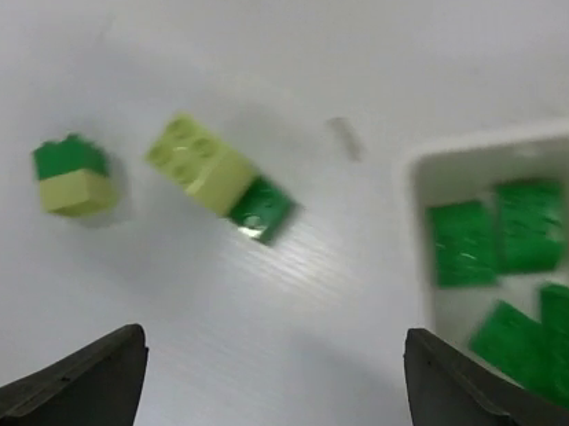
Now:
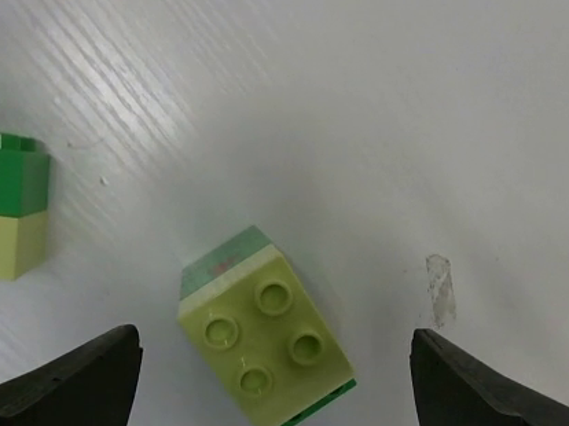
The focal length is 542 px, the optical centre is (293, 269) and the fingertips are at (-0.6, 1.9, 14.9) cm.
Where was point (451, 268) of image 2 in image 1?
[351, 121]
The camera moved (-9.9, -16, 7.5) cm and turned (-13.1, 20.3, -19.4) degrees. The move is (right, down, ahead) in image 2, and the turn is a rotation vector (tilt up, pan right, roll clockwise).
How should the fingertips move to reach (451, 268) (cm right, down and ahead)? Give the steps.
In image 1: (351, 121)
Lens distortion: small
Corrected for the turn = (351, 121) rotated by (13.1, -20.3, 19.4) degrees = (230, -27)
Disparity in y = -27 - 268 = -295 px
Pixels from centre = -27 - 269 = -296 px
Depth = (focal length * move down - pixels from centre * move ahead) / disparity = (542 * (-16) - (-296) * 7.5) / (-295) = (-8672 - (-2220)) / (-295) = -6452 / (-295) = 21.9 cm
Right of the camera = (x - centre x) * depth / focal length = (451 - 293) * 21.9 / 542 = 6.4 cm
Down from the camera = (y - centre y) * depth / focal length = (268 - 269) * 21.9 / 542 = 0.0 cm
From the fingertips = (right, down, depth) - fingertips = (6.4, 0.0, 21.9) - (-0.6, 1.9, 14.9) = (7.0, -1.9, 7.0) cm
Would the fingertips close on that exact spot? no
